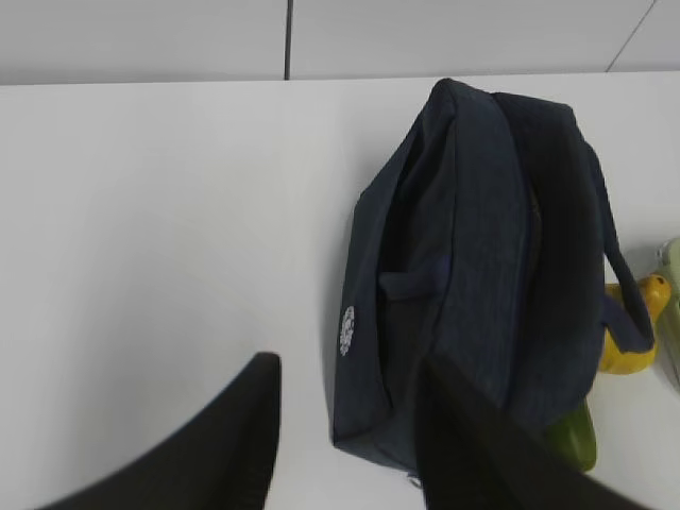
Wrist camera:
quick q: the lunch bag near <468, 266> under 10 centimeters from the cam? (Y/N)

N

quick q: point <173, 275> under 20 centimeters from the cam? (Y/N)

N

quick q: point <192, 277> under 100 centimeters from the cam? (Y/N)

Y

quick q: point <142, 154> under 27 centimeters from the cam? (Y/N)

N

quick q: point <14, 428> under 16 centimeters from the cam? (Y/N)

N

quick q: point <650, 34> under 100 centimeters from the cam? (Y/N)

Y

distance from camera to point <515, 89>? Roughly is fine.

59 centimeters

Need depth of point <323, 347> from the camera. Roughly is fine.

41 centimeters

